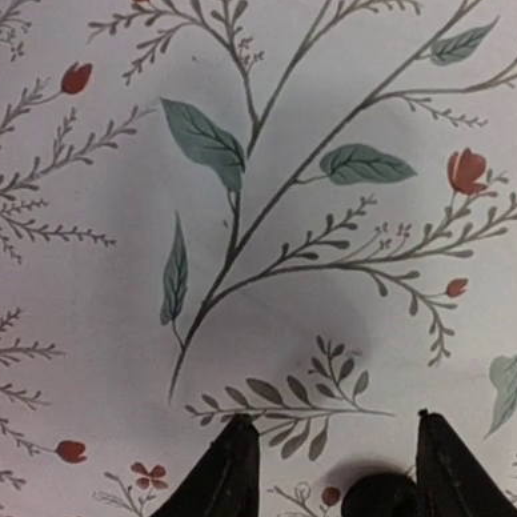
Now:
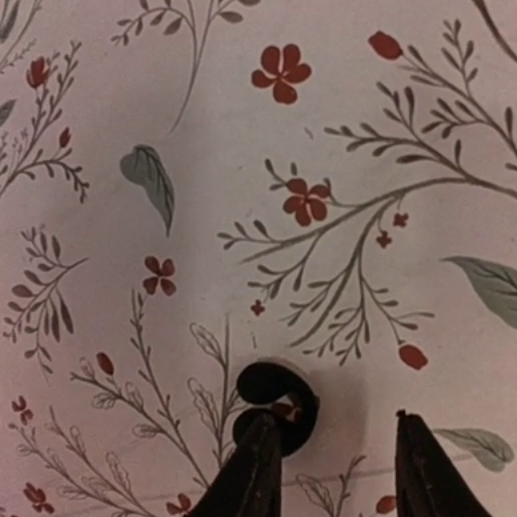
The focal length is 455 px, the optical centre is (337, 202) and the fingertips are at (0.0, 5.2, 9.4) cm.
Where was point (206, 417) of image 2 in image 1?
out of view
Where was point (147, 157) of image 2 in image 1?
out of view
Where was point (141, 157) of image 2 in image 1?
[514, 368]
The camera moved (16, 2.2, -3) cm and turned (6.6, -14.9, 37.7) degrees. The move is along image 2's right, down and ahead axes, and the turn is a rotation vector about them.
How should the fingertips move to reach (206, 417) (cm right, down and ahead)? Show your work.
Same point in image 1: out of view, so can't triangulate
Depth by eye ≈ 12.3 cm
Right of the camera ≈ -3.9 cm
Down from the camera ≈ 6.5 cm
From the fingertips = (right, down, depth) − fingertips = (-3.9, 6.5, 12.3) − (0.0, 5.2, 9.4) = (-3.9, 1.3, 2.9) cm
Is that point where the fingertips would close? no
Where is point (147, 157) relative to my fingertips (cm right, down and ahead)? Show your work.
Same point in image 1: out of view, so can't triangulate
Depth by eye ≈ 12.6 cm
Right of the camera ≈ -5.6 cm
Down from the camera ≈ -1.3 cm
From the fingertips = (right, down, depth) − fingertips = (-5.6, -1.3, 12.6) − (0.0, 5.2, 9.4) = (-5.6, -6.5, 3.2) cm
Is that point where the fingertips would close? no
